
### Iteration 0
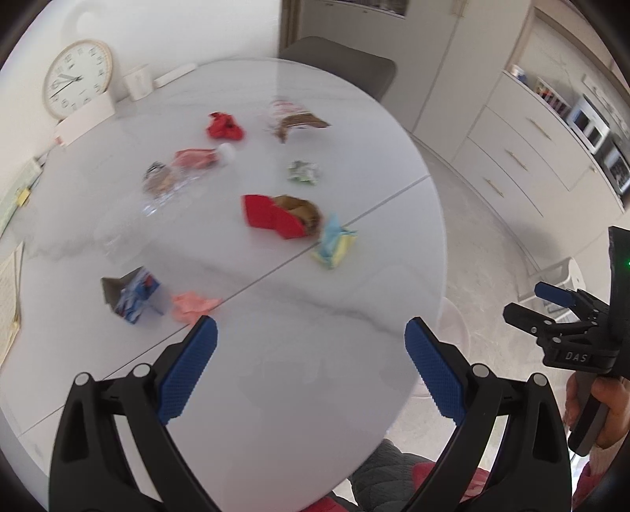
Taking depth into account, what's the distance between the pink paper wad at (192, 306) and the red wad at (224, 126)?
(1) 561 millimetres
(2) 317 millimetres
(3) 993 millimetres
(2) 317 millimetres
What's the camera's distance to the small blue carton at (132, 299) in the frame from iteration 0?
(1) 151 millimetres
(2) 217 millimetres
(2) 217 millimetres
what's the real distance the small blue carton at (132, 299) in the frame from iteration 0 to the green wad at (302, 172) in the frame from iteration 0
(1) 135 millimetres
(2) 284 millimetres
(2) 284 millimetres

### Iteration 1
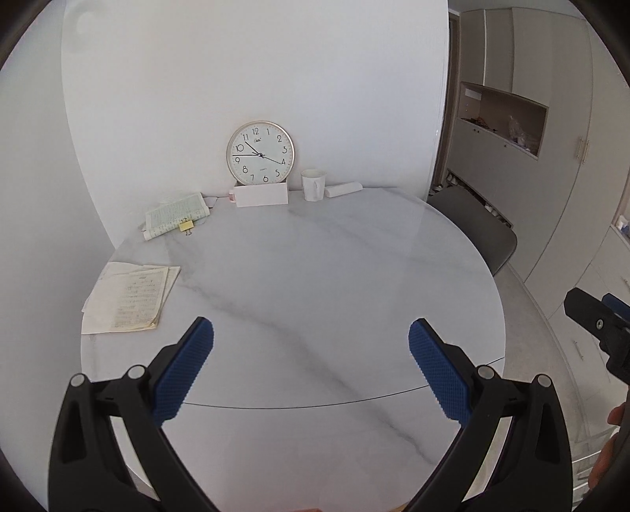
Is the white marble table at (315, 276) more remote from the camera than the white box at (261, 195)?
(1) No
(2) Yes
(1) No
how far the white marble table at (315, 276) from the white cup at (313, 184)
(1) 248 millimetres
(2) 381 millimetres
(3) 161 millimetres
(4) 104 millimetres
(2) 381 millimetres
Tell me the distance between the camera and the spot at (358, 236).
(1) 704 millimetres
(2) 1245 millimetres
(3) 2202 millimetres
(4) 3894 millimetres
(1) 704 millimetres
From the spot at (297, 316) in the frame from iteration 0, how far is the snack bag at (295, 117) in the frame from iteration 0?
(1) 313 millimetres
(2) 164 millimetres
(1) 313 millimetres
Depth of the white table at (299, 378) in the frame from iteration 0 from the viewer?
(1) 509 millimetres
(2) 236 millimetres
(2) 236 millimetres
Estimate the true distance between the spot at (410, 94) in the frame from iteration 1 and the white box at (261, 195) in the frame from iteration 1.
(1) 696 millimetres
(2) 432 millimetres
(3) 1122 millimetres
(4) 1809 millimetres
(1) 696 millimetres
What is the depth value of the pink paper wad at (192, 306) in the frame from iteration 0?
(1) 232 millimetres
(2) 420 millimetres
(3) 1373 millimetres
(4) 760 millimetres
(1) 232 millimetres
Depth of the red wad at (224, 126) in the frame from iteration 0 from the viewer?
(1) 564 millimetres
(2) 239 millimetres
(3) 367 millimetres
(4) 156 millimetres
(3) 367 millimetres
